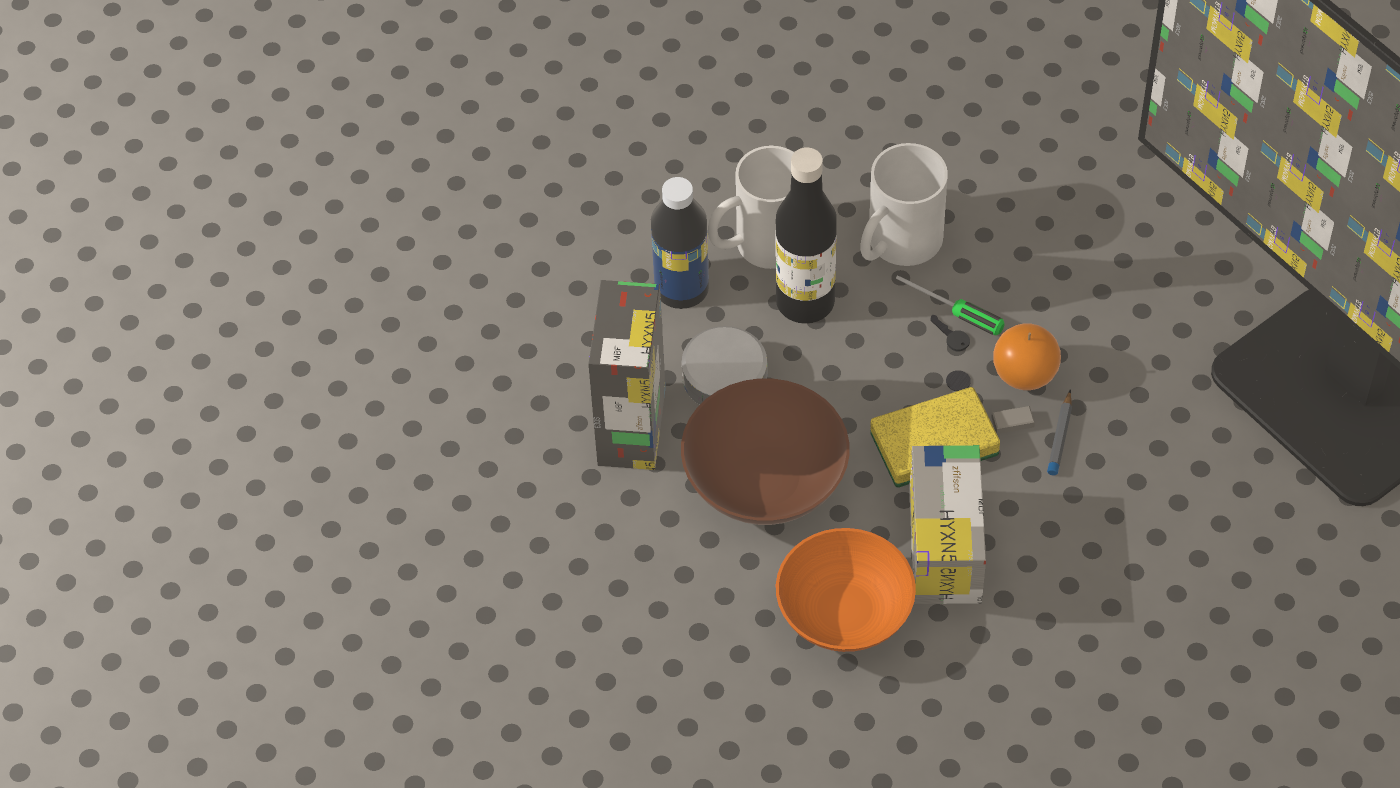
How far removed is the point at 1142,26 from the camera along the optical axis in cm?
343.0

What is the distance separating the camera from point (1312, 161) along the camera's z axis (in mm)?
2953

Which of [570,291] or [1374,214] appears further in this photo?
[570,291]

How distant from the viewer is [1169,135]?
10.293 ft

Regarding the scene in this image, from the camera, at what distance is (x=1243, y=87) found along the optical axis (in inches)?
117.28

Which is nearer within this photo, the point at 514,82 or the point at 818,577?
the point at 818,577

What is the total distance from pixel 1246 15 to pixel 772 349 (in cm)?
60.2

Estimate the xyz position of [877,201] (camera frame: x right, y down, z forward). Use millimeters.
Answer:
(178, -193, 3199)

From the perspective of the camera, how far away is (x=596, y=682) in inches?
118.15

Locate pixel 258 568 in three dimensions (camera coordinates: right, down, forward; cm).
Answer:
(-42.7, 16.9, 307.8)

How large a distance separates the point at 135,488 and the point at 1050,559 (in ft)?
2.946

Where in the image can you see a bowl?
(845, 589)

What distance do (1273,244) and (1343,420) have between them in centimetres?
19.2

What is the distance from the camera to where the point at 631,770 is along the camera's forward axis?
294.9 cm

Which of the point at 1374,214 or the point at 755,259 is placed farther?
the point at 755,259

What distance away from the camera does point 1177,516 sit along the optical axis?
308.8cm

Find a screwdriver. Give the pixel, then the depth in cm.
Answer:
[967,312], 320.5 cm

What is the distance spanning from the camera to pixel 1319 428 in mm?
3129

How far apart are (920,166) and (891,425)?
0.946 feet
